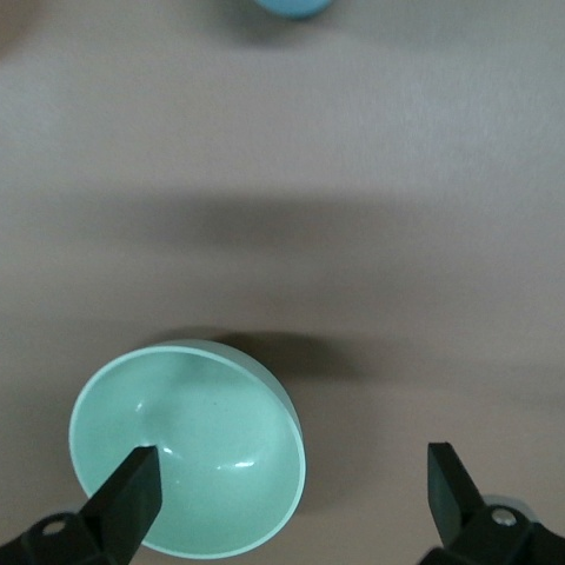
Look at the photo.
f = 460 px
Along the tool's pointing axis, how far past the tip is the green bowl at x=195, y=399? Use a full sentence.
Moving straight along its axis, the tool tip reaches the level of the green bowl after 13.2 centimetres.
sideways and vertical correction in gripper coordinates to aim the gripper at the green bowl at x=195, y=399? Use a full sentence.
The in-plane displacement from the gripper axis to the green bowl at x=195, y=399 amounts to 7.3 centimetres left and 3.1 centimetres down.
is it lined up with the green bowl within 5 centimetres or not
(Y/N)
N
